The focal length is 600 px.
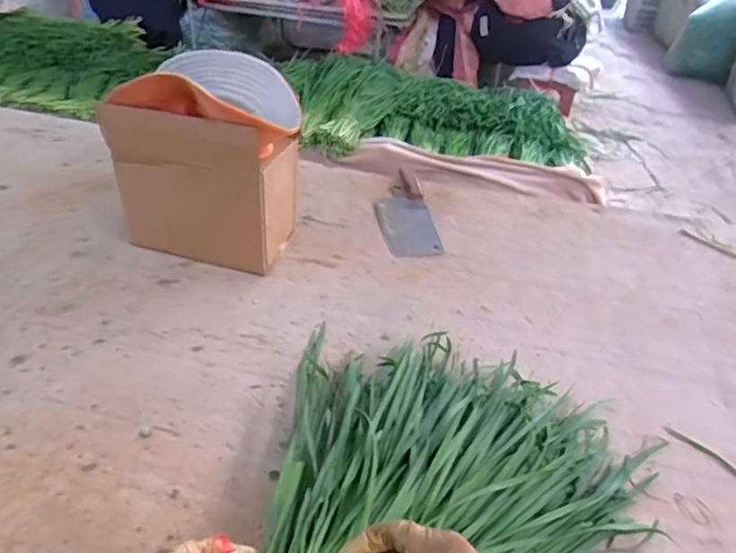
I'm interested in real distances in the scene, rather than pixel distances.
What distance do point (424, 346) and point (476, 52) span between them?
5.906 feet

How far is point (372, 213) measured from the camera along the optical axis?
1.01 meters

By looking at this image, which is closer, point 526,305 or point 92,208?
point 526,305

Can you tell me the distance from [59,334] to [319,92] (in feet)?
3.86

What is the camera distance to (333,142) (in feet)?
5.31

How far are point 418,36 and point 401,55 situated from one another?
10.6 cm

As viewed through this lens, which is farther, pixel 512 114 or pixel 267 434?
pixel 512 114

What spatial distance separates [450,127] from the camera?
171.7 centimetres

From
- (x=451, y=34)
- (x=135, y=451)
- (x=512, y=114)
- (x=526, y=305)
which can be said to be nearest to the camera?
(x=135, y=451)

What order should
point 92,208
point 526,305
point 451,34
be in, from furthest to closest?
point 451,34
point 92,208
point 526,305

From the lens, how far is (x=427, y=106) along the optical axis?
5.759 ft

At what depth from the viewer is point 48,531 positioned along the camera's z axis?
1.675 ft

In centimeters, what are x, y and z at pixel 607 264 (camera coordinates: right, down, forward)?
(36.1, -1.8, 90.1)

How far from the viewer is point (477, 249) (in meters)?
0.94

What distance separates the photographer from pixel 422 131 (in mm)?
1689

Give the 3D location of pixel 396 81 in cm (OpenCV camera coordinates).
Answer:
(8.5, -58.7, 179.8)

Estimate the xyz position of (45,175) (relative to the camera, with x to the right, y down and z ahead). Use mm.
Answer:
(-574, -180, 1062)

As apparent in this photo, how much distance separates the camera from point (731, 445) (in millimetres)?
631

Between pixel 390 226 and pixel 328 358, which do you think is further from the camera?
pixel 390 226

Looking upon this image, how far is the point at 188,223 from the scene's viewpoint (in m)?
0.82

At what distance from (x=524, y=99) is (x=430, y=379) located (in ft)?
4.39

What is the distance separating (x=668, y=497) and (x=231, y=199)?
606 millimetres

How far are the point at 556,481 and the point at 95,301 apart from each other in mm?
595
